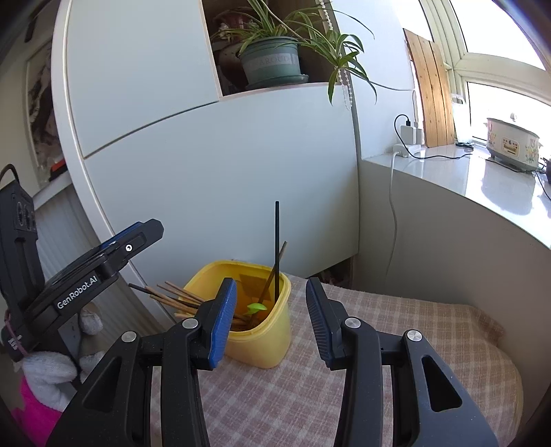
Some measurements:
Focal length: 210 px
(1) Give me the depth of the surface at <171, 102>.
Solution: Relative to the camera, the surface at <171, 102> sits at a depth of 0.317 m.
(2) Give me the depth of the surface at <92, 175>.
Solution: Relative to the camera, the surface at <92, 175> sits at a depth of 0.311 m.
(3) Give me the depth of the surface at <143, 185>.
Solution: Relative to the camera, the surface at <143, 185> sits at a depth of 0.367 m.
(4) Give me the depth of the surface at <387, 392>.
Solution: Relative to the camera, the surface at <387, 392> sits at a depth of 0.203 m.
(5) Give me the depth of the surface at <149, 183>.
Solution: Relative to the camera, the surface at <149, 183> sits at a depth of 0.370 m.
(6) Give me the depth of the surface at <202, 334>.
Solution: Relative to the camera, the surface at <202, 334> sits at a depth of 0.074 m.
